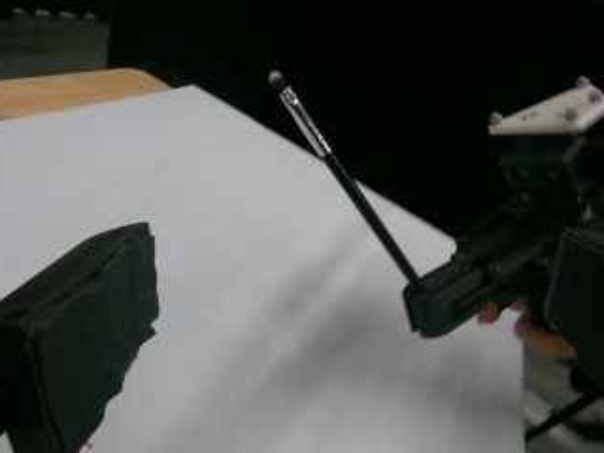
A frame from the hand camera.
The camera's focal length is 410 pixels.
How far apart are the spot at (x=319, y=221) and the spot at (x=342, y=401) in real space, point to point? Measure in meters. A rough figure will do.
0.19 m
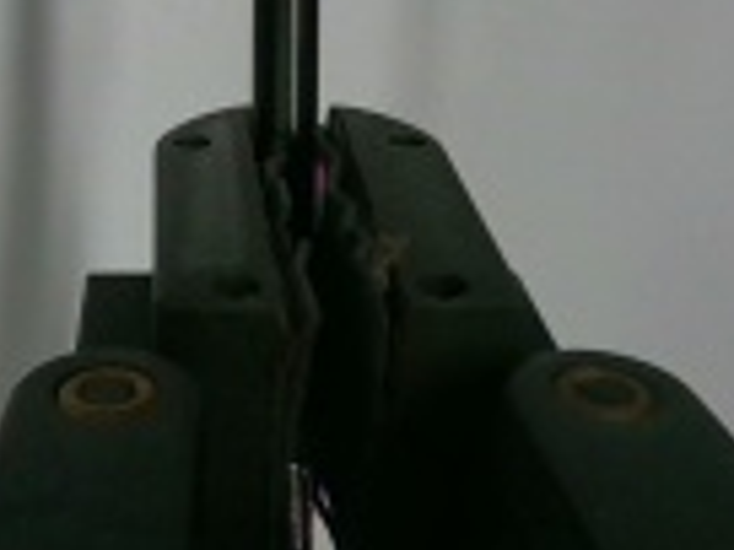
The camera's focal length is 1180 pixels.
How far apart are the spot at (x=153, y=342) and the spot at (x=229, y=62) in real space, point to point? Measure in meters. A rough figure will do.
0.10 m
